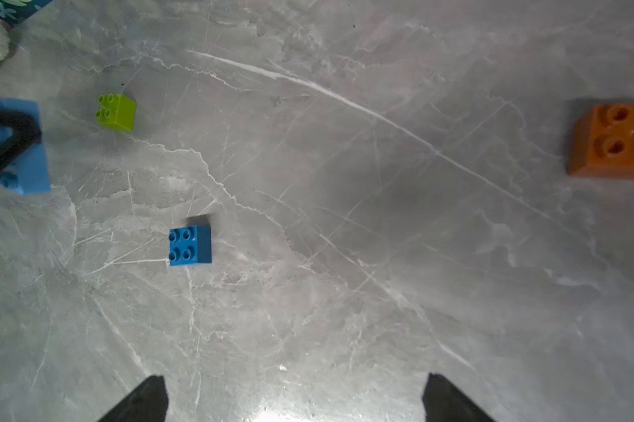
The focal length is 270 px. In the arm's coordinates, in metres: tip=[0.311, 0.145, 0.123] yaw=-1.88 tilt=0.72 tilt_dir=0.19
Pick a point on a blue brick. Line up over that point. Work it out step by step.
Blue brick: pixel (190, 239)
Spot straight below the gripper: (350, 333)
Gap right in the picture ≈ -0.131 m
Gap up in the picture ≈ 0.068 m
Picture right, in the arm's axes = (cos(yaw), sin(yaw)) = (cos(-1.88), sin(-1.88)) = (-0.304, -0.953)
Picture up, in the arm's axes = (-sin(yaw), cos(yaw)) = (0.953, -0.304)
Move = gap right · picture right + gap up · picture up = -0.131 · (-0.304, -0.953) + 0.068 · (0.953, -0.304) = (0.105, 0.104) m
Target = tip + move = (0.311, 0.145) + (0.105, 0.104) = (0.416, 0.249) m
Length of the move = √(0.105² + 0.104²) = 0.148 m
Already lined up (within 0.02 m)? 0.148 ≥ 0.02, so no
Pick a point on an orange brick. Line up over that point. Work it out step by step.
Orange brick: pixel (602, 152)
Spot straight below the gripper: (350, 333)
Gap right in the picture ≈ 0.137 m
Gap up in the picture ≈ 0.097 m
Picture right, in the arm's axes = (cos(yaw), sin(yaw)) = (cos(-1.88), sin(-1.88)) = (-0.304, -0.953)
Picture up, in the arm's axes = (-sin(yaw), cos(yaw)) = (0.953, -0.304)
Move = gap right · picture right + gap up · picture up = 0.137 · (-0.304, -0.953) + 0.097 · (0.953, -0.304) = (0.051, -0.160) m
Target = tip + move = (0.311, 0.145) + (0.051, -0.160) = (0.362, -0.015) m
Length of the move = √(0.051² + (-0.160)²) = 0.168 m
Already lined up (within 0.02 m)? 0.168 ≥ 0.02, so no
